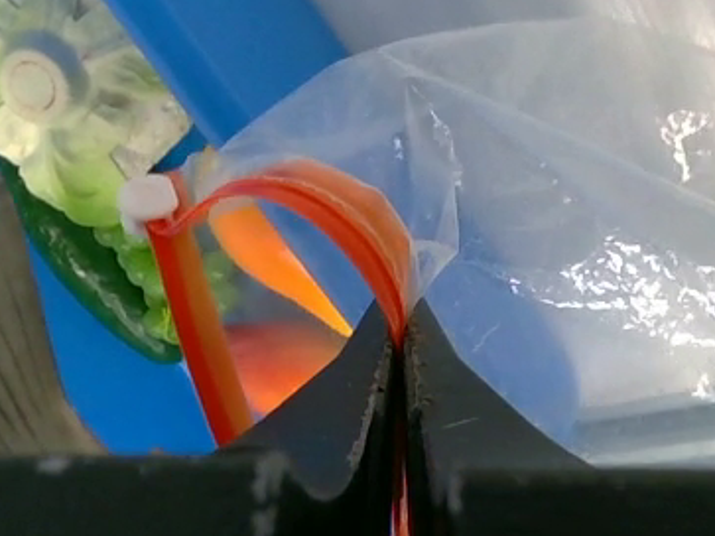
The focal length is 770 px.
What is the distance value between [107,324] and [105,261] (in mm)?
45

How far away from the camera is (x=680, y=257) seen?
34.2 centimetres

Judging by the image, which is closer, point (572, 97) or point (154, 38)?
point (154, 38)

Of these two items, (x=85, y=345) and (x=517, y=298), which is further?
(x=85, y=345)

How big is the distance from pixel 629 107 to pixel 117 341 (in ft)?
1.131

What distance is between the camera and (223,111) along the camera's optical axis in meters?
0.253

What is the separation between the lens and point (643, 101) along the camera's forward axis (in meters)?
0.315

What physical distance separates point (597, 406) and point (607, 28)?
18.8cm

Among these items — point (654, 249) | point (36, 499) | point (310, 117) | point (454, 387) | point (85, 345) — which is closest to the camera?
point (36, 499)

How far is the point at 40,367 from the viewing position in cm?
14.1

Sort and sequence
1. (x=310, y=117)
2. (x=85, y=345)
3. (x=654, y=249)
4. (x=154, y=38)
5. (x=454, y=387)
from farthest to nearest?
(x=85, y=345) → (x=654, y=249) → (x=310, y=117) → (x=154, y=38) → (x=454, y=387)

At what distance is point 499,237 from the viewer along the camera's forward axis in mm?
362

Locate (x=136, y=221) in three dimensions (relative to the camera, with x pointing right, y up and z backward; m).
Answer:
(-0.047, 0.011, -0.167)

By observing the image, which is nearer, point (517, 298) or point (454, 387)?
point (454, 387)

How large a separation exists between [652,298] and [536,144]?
0.303 ft

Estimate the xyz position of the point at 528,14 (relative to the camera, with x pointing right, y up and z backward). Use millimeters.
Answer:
(70, 105, -310)

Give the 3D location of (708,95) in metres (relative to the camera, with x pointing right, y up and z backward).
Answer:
(0.144, 0.071, -0.305)

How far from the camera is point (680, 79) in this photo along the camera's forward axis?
0.306 m

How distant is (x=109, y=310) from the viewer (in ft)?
1.555

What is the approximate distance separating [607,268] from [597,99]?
0.265 feet

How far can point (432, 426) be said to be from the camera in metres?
0.094

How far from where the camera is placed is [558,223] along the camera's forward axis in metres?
0.352

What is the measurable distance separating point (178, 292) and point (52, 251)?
1.074ft
